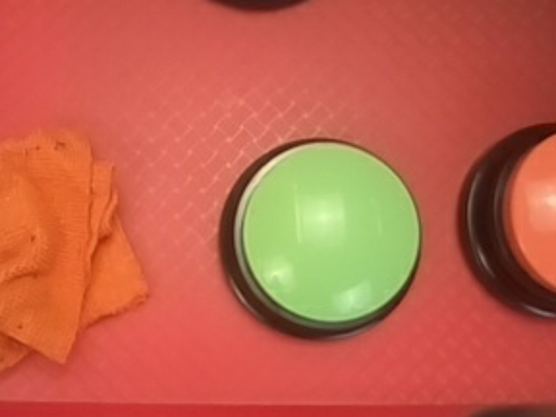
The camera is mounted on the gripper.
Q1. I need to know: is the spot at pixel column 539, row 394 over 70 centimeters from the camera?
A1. no

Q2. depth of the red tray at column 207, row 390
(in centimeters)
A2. approx. 27.1 centimeters

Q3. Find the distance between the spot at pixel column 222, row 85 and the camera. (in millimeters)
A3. approx. 294 millimeters

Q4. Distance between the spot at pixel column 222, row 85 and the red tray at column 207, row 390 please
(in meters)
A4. approx. 0.137 meters

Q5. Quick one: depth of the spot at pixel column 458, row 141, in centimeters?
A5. approx. 30.2 centimeters

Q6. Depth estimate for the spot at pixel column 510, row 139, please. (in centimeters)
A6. approx. 29.6 centimeters

